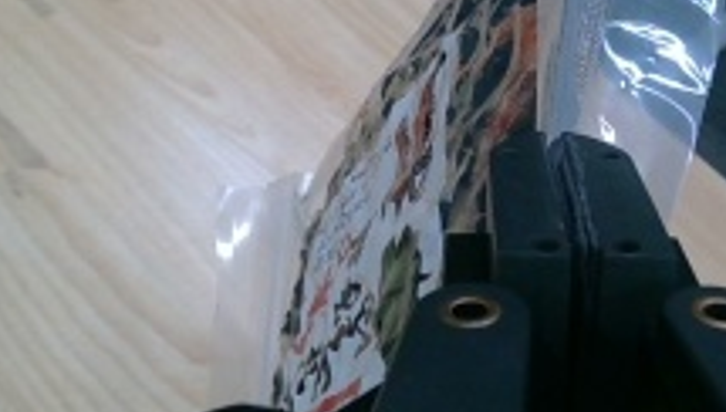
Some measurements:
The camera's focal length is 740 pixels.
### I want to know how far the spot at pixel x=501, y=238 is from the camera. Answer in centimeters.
8.2 cm.

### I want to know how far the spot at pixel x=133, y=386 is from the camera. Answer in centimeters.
36.2 cm.

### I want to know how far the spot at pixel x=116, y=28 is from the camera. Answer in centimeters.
46.3 cm.

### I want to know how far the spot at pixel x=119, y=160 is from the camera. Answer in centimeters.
42.0 cm.

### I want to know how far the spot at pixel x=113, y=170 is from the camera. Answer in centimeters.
41.7 cm.

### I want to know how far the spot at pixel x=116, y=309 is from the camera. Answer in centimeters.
37.9 cm.

